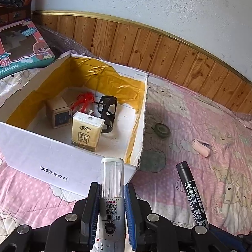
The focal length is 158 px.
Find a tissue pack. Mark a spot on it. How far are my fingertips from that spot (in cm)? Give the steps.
Where the fingertips would meet: pixel (111, 187), depth ≈ 13.1 cm
Tissue pack: pixel (87, 132), depth ≈ 28.9 cm
Forward = object depth − fingertip depth = 28.9 − 13.1 = 15.8 cm
Right of the fingertips ≈ -4.5 cm
Down from the fingertips ≈ -6.0 cm
Straight-line distance = √(forward² + right² + down²) = √(15.8² + (-4.5)² + (-6.0)²) = 17.5 cm
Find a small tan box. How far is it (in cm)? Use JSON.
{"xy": [58, 113], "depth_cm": 32.2}
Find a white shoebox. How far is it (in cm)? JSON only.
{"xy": [49, 149], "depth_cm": 18.7}
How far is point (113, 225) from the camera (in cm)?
10.2
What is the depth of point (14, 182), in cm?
24.3
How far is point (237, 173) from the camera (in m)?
0.387
